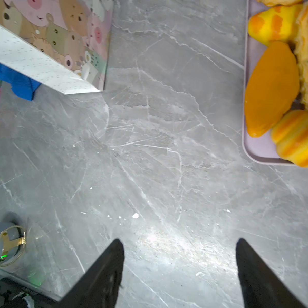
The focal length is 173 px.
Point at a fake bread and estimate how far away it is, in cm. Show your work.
Position in the image: (272, 88)
Opposite edges: (249, 79), (292, 102)
Size in pixels = √((292 − 249)² + (102 − 79)²) = 49 px
True size ≈ 6.7 cm
Distance = focal length × true size ÷ size in pixels = 173 × 6.7 ÷ 49 = 23.7 cm
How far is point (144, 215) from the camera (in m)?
0.334
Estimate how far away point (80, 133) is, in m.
0.398
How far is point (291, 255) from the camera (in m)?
0.262
